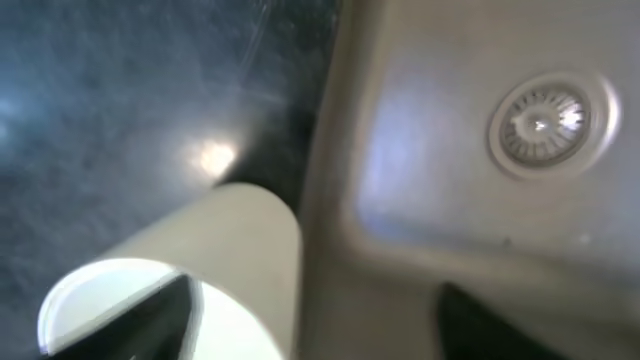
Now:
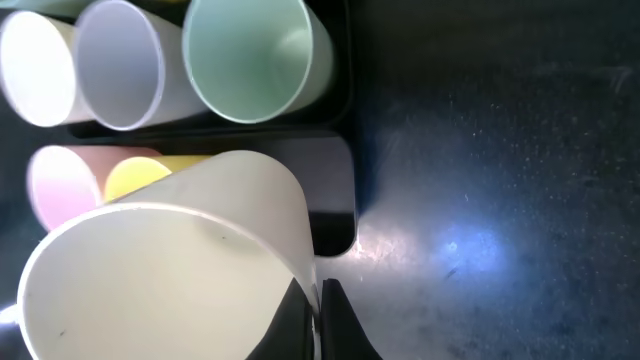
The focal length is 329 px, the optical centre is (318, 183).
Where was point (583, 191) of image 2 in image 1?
out of view
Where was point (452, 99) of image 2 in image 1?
out of view
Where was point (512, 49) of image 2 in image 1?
out of view
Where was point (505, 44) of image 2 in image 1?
out of view
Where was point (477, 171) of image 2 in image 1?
out of view
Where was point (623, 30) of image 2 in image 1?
out of view
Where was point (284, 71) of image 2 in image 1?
out of view
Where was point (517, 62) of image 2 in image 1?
out of view
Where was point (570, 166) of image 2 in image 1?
out of view
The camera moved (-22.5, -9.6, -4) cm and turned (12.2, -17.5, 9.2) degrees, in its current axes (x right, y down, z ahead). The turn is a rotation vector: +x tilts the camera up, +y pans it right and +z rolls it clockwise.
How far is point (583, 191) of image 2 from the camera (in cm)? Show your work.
Same point in image 1: out of view, so can't triangulate
Depth ≈ 20.3 cm
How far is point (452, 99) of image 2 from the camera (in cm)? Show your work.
Same point in image 1: out of view, so can't triangulate
Depth ≈ 21.7 cm
